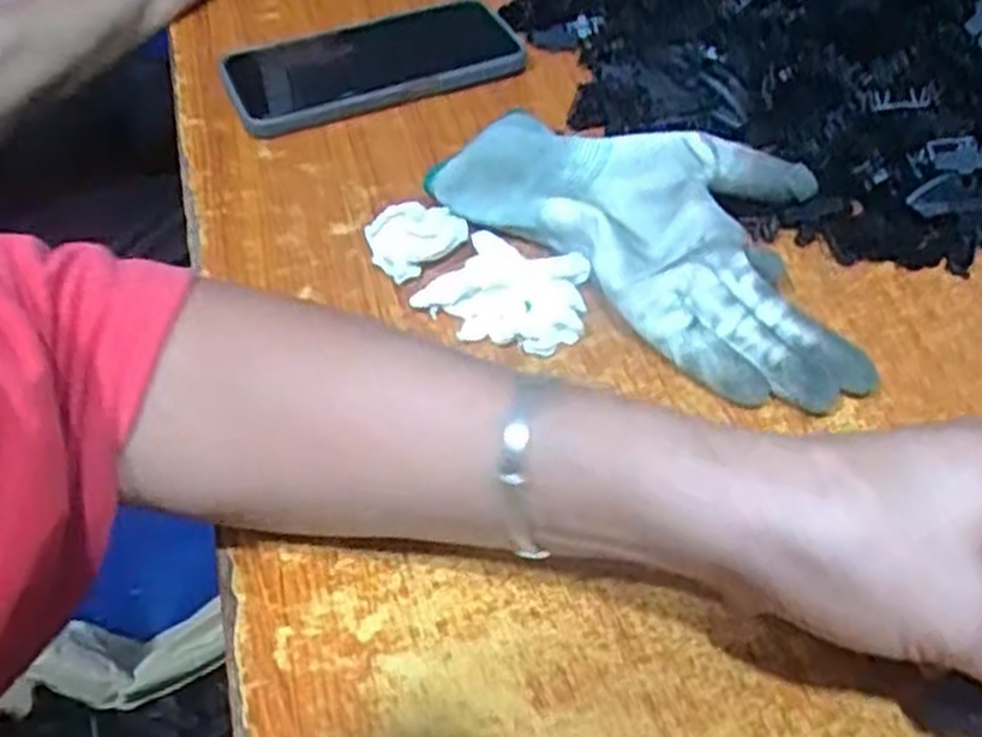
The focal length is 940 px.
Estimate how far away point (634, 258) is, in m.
0.408
